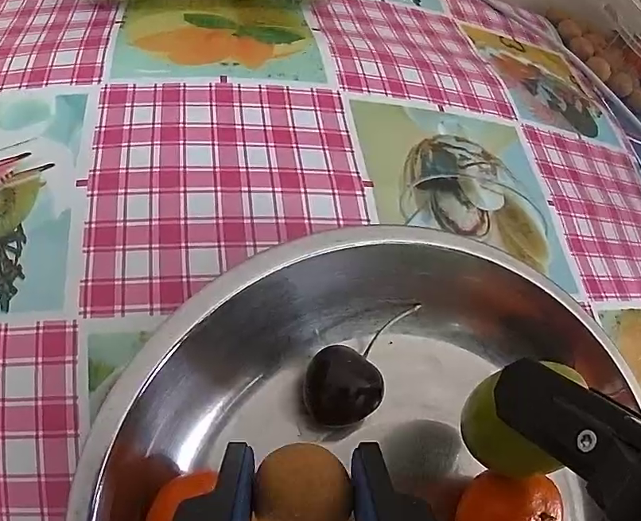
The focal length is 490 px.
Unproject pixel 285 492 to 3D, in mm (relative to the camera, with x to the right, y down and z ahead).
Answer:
(-8, 52, 102)

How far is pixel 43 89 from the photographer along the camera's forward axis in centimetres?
20.6

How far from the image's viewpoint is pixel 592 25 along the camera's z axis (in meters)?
0.42

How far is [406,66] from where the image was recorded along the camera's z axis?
0.28 meters

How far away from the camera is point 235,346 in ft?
0.51

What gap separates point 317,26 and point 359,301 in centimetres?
19.6

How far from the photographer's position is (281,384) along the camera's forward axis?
0.17 m

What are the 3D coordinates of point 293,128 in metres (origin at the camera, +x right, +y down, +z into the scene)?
(-0.012, -0.065, 0.233)

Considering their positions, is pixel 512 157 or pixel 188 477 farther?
pixel 512 157

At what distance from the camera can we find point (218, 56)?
24.5 cm

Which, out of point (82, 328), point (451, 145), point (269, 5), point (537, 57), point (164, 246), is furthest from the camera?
point (537, 57)

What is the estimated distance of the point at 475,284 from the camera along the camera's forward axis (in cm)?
18.9

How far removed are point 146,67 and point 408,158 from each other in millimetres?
142

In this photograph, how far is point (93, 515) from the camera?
0.10 m

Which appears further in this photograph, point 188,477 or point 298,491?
point 188,477

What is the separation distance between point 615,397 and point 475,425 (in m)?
0.09

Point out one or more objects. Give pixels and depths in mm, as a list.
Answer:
- steel bowl [221,367]: 153 mm
- desk [221,161]: 211 mm
- dark cherry [342,387]: 158 mm
- round brown fruit [302,496]: 101 mm

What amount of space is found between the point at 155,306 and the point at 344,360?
72mm
